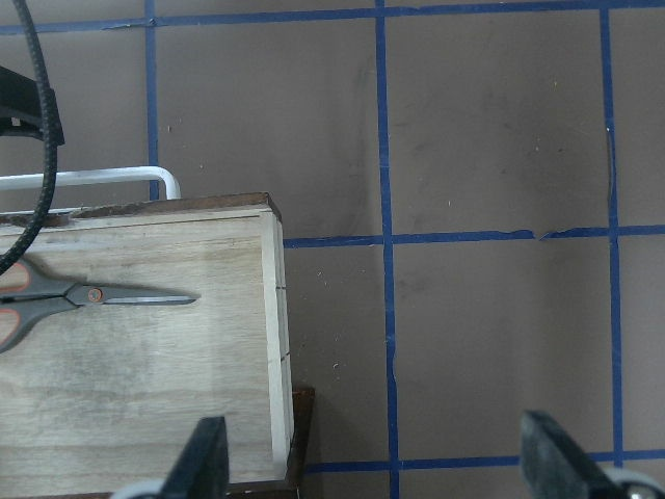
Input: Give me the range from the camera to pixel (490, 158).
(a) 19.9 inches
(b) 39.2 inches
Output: (a) 19.9 inches
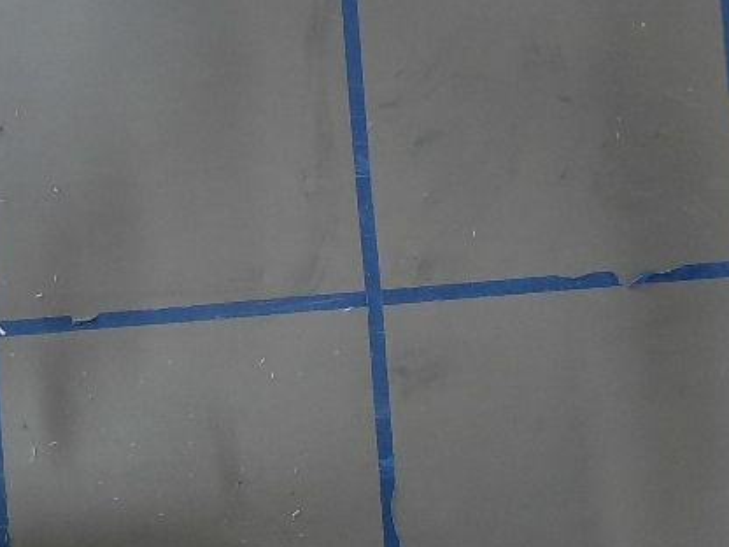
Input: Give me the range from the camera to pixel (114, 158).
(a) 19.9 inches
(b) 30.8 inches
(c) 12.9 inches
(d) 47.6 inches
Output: (a) 19.9 inches
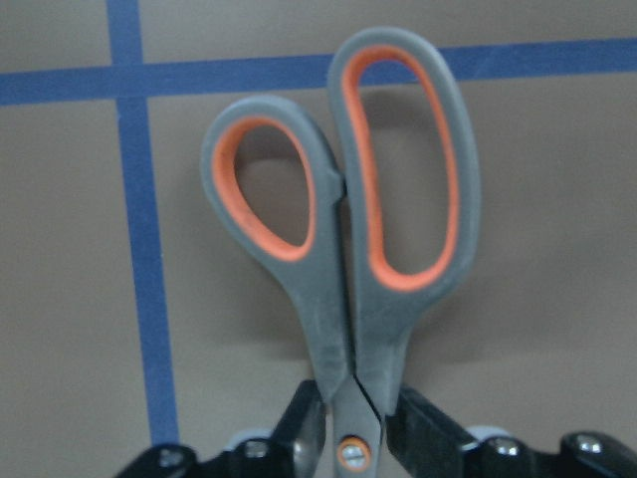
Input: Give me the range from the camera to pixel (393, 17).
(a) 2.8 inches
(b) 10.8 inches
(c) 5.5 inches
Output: (c) 5.5 inches
